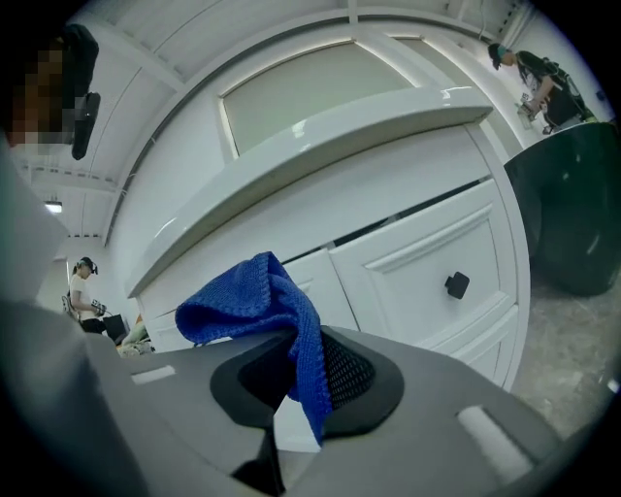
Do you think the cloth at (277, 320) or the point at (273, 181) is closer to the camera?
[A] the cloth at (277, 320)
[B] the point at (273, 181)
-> [A]
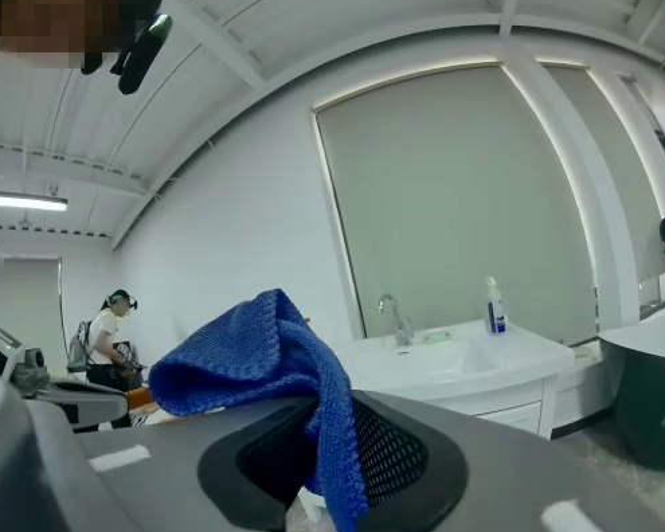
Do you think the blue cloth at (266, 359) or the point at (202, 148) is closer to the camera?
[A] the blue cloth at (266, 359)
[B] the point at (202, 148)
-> [A]
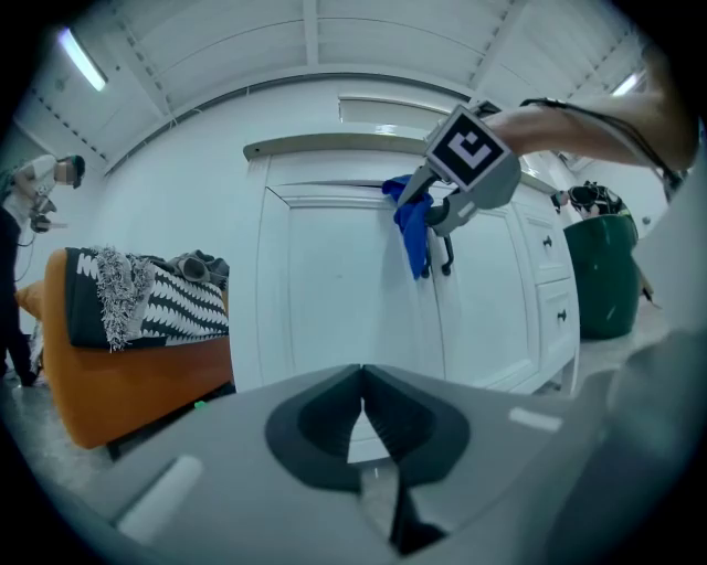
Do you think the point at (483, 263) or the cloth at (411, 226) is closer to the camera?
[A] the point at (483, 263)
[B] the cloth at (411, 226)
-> [B]
